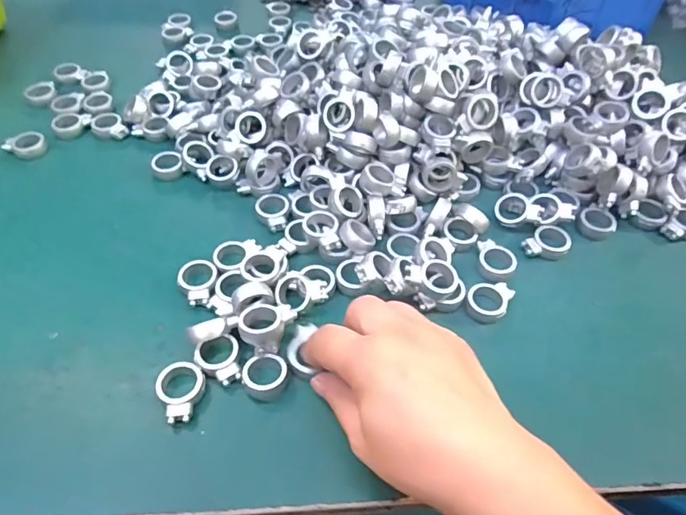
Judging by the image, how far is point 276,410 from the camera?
0.926 feet

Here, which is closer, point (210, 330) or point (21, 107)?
point (210, 330)

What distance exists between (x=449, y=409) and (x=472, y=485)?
32mm

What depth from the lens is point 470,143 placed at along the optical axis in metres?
0.37

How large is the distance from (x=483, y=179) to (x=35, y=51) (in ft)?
1.57

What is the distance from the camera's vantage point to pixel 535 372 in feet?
0.98

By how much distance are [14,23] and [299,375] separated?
540 millimetres

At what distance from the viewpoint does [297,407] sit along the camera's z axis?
0.929 feet

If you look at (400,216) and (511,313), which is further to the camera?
(400,216)

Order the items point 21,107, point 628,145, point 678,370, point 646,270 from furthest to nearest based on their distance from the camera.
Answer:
point 21,107 → point 628,145 → point 646,270 → point 678,370

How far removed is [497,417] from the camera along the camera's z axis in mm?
221

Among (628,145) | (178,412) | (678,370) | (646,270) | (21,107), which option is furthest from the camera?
(21,107)

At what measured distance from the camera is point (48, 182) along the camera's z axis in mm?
397

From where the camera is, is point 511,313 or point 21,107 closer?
point 511,313

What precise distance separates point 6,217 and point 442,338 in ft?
1.09

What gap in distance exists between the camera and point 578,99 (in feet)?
1.28

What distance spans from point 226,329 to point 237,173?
14.6 centimetres

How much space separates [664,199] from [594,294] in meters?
0.10

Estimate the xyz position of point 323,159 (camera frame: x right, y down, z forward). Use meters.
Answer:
(-0.015, -0.077, 0.390)

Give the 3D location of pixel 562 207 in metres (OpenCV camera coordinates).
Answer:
(0.161, -0.036, 0.362)

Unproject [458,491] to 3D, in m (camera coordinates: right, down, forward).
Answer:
(0.048, 0.098, 0.206)

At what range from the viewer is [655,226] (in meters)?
0.37

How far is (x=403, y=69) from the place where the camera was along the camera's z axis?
38.2 centimetres
